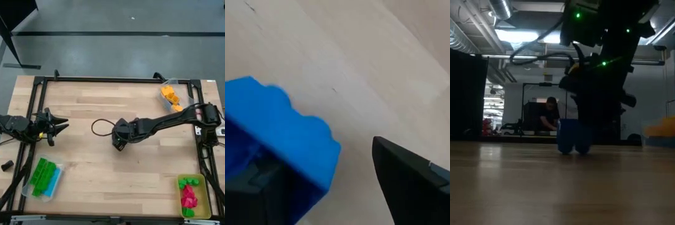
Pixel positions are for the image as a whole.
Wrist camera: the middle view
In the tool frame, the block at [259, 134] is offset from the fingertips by 3.4 cm left, 1.9 cm up and 2.2 cm back.
